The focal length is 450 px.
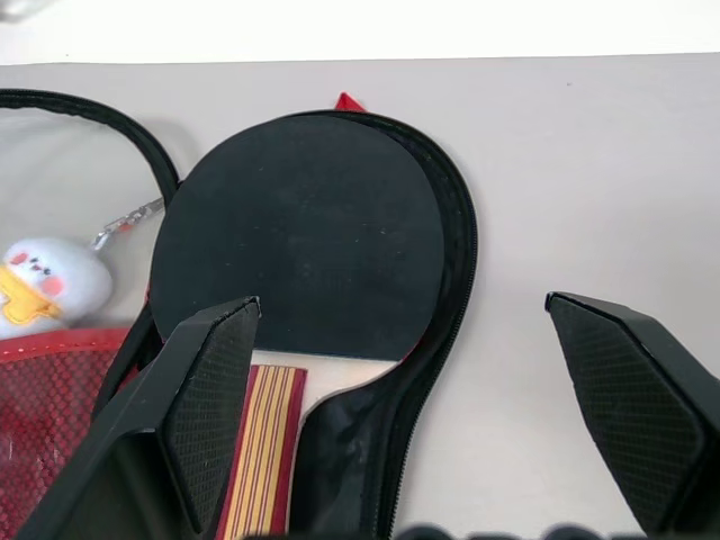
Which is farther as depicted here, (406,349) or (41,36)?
(41,36)

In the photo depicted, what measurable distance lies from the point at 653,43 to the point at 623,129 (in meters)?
0.084

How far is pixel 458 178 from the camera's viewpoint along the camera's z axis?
0.867ft

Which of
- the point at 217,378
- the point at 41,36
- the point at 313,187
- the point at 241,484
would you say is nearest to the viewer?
the point at 217,378

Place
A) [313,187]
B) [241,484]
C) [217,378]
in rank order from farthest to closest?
[313,187]
[241,484]
[217,378]

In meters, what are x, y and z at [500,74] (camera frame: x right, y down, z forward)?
(0.101, -0.135, 0.306)

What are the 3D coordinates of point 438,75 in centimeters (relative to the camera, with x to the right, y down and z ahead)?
(5.9, -13.7, 31.2)

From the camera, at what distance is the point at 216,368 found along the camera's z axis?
78mm

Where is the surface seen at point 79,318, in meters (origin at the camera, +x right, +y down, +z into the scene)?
(-0.156, 0.028, 0.249)

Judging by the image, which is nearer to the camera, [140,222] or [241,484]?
[241,484]

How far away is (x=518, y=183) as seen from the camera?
262mm

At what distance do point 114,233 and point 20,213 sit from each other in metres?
0.078

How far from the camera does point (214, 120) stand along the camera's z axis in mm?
317

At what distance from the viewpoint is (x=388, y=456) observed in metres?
0.199

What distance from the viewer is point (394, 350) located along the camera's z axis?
216 millimetres

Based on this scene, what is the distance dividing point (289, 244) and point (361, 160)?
6.8 cm

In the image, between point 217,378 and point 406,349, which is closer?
point 217,378

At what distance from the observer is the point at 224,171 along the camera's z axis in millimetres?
274

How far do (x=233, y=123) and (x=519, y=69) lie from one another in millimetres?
204

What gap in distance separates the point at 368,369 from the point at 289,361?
0.040 metres

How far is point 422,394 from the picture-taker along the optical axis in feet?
0.694

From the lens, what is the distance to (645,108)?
10.95 inches

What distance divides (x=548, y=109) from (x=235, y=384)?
278 millimetres
